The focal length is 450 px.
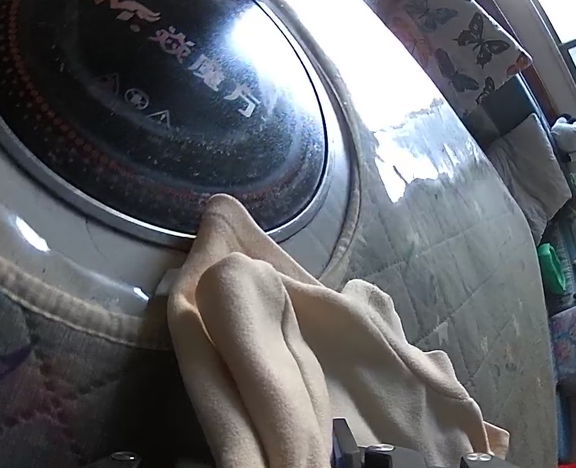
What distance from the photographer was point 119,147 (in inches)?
6.79

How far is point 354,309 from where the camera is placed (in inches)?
7.22

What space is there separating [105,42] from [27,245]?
113mm

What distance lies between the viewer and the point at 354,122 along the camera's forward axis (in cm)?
32.3

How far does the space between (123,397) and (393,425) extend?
0.399 feet

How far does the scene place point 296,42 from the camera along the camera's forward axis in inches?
12.57

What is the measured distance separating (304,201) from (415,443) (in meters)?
0.140

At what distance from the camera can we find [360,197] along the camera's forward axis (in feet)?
0.937

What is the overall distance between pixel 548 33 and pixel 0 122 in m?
2.912

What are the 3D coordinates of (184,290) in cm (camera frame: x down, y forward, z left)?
(1.8, 14.3, 3.4)

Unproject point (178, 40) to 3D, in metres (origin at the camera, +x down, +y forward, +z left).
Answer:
(-0.110, 0.225, 0.060)

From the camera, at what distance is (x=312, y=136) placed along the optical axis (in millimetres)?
280

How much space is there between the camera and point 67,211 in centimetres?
14.6

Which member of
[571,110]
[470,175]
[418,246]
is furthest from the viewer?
[571,110]

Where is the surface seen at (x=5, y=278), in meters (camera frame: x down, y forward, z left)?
(0.010, 0.118, 0.088)

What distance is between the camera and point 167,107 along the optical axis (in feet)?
0.659

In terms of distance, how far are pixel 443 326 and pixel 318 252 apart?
0.134 m

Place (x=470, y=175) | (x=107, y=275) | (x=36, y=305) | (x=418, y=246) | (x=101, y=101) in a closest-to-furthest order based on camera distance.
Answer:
(x=36, y=305) < (x=107, y=275) < (x=101, y=101) < (x=418, y=246) < (x=470, y=175)

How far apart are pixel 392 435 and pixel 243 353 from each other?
4.27 inches

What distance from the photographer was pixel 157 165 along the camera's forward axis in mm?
183

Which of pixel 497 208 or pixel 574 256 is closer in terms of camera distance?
pixel 497 208

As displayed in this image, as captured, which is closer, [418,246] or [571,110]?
[418,246]

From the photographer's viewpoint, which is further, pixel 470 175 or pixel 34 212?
pixel 470 175
